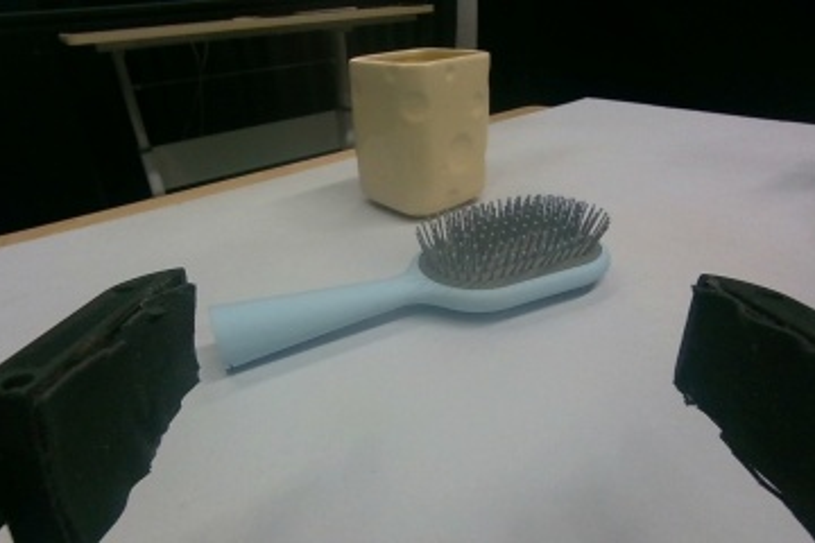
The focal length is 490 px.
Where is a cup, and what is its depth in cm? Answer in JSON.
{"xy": [419, 111], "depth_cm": 32.8}
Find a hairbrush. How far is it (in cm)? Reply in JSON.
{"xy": [442, 283], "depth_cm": 25.3}
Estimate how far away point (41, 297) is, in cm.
30.6
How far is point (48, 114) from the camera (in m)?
1.441
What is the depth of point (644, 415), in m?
0.196
